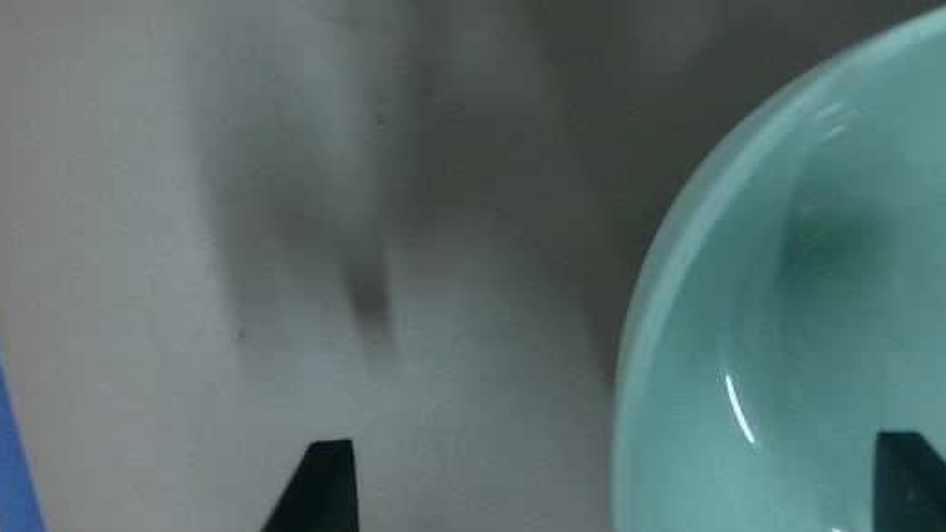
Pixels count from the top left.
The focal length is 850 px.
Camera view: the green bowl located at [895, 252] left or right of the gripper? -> Right.
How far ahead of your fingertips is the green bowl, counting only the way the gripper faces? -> ~3.8 cm.
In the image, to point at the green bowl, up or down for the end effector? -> Up.
